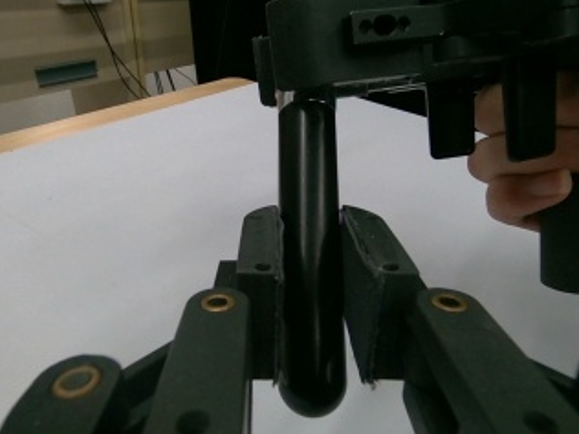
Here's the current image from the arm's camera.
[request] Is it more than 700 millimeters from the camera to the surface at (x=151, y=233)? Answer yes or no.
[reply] No
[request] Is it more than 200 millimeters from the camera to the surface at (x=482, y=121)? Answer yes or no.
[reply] No
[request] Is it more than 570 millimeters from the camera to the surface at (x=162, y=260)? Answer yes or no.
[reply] No
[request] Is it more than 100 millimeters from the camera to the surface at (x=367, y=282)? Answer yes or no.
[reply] No
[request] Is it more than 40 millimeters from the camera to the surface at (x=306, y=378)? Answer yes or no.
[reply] Yes
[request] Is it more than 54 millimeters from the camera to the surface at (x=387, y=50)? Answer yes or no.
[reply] Yes
